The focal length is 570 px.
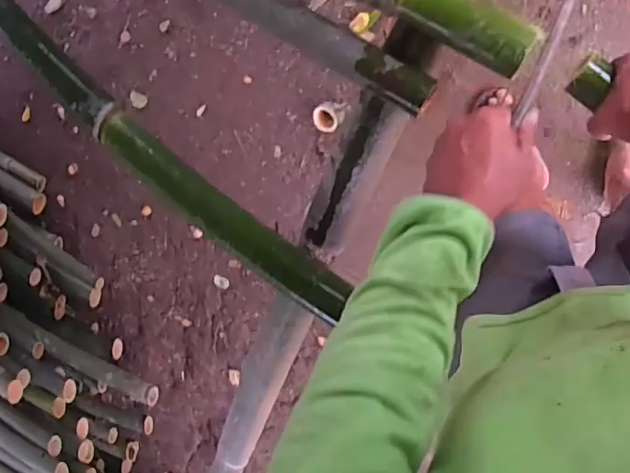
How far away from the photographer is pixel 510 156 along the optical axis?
0.411 metres

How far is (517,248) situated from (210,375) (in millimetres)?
1085

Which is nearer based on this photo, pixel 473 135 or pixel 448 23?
pixel 473 135

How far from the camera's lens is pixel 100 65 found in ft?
4.588

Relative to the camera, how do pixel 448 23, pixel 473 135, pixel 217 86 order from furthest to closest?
pixel 217 86, pixel 448 23, pixel 473 135

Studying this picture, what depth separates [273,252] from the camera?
2.179 ft

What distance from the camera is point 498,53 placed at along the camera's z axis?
1.532 ft

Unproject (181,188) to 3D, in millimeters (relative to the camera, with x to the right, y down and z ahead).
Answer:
(-162, -51, 667)

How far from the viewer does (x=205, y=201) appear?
2.188 ft

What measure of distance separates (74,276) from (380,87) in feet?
3.630

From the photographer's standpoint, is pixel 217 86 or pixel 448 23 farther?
pixel 217 86

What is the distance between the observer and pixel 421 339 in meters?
0.360

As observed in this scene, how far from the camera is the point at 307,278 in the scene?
2.167ft

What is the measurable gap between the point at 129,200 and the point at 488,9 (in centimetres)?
122.4

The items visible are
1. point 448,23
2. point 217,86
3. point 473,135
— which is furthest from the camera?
point 217,86

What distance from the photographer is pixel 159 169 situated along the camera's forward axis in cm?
67.2

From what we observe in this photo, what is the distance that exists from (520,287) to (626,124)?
0.222m

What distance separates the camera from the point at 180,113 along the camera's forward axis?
4.511 ft

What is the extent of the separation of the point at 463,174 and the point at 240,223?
32.9 cm

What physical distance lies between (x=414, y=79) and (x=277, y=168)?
2.616ft

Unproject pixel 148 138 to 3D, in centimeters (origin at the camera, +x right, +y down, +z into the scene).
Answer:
(-21.8, -11.2, 69.4)

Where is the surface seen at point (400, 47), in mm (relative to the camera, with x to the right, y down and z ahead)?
(79, -186, 538)
